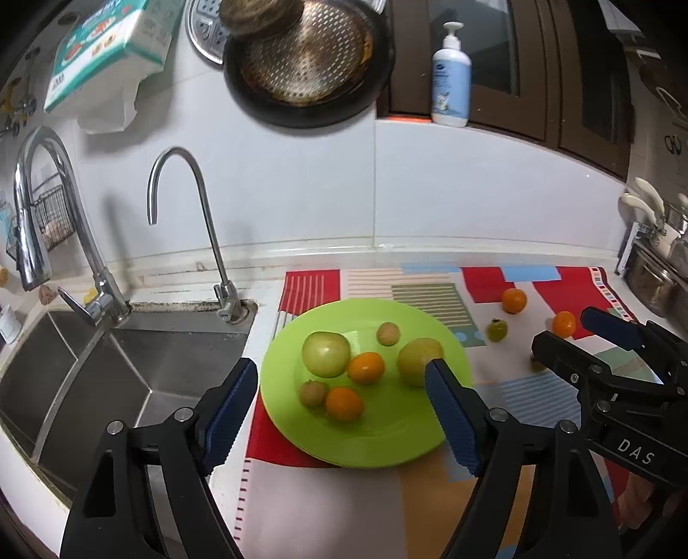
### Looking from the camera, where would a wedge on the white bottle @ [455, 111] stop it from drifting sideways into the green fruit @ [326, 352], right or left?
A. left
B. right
A.

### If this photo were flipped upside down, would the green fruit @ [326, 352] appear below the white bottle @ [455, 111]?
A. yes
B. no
B.

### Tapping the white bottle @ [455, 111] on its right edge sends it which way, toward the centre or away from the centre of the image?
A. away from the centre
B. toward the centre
B.

